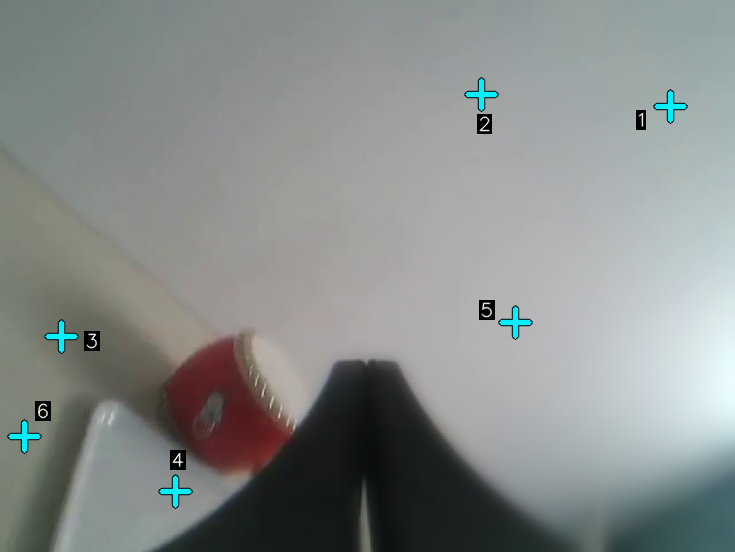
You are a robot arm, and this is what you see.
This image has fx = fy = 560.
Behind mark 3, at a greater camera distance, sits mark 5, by 41 cm.
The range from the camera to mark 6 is 38 cm.
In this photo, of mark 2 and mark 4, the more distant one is mark 2.
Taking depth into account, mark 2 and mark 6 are 56 cm apart.
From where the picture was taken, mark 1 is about 74 cm away.
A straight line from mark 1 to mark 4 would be 73 cm long.
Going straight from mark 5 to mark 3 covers 64 cm.
